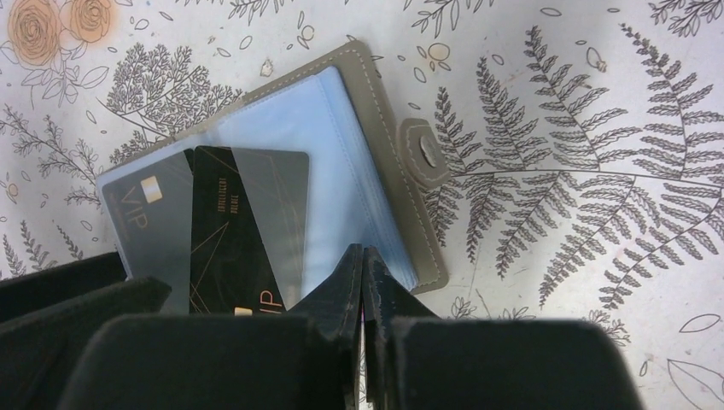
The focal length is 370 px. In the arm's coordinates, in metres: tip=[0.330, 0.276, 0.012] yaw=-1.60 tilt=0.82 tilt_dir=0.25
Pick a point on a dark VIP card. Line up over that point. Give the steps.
Dark VIP card: at (232, 277)
Spot straight below the gripper: (369, 250)
Error right in the picture ≈ -0.059 m
Error up in the picture ≈ -0.012 m
Picture right, in the arm's axes = (cos(yaw), sin(yaw)) = (cos(-1.60), sin(-1.60)) = (-0.029, -1.000)
Picture up, in the arm's axes = (-sin(yaw), cos(yaw)) = (1.000, -0.029)
Move = error right · picture right + error up · picture up = -0.059 · (-0.029, -1.000) + (-0.012) · (1.000, -0.029) = (-0.010, 0.059) m
Goal = tip + move = (0.330, 0.276) + (-0.010, 0.059) = (0.320, 0.335) m
Length of the move = √((-0.010)² + 0.059²) = 0.060 m
Lined up already (within 0.02 m)? 0.060 ≥ 0.02, so no
